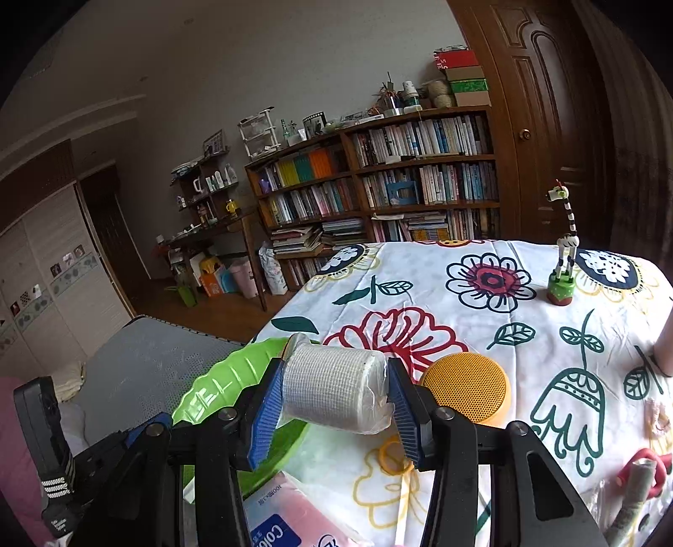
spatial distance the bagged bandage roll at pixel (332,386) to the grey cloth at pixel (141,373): 134.2 centimetres
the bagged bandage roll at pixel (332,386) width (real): 4.7 centimetres
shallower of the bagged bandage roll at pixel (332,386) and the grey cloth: The bagged bandage roll
